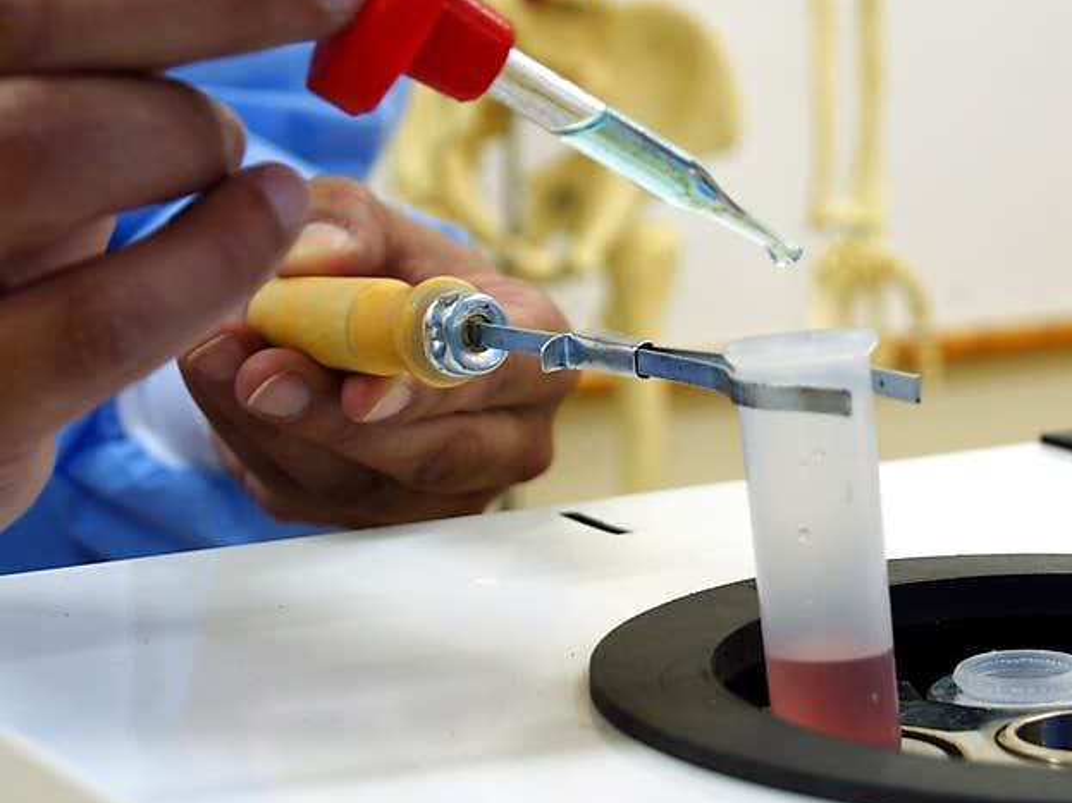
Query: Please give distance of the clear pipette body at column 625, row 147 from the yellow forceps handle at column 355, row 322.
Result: About 7.0 cm.
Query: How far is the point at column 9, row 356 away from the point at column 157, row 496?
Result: Best guess: 28.5 cm.
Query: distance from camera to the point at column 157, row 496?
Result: 86.1 cm, roughly.
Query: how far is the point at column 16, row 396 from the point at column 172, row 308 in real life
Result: Just about 2.9 cm.
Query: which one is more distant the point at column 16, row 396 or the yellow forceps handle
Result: The yellow forceps handle is the more distant one.
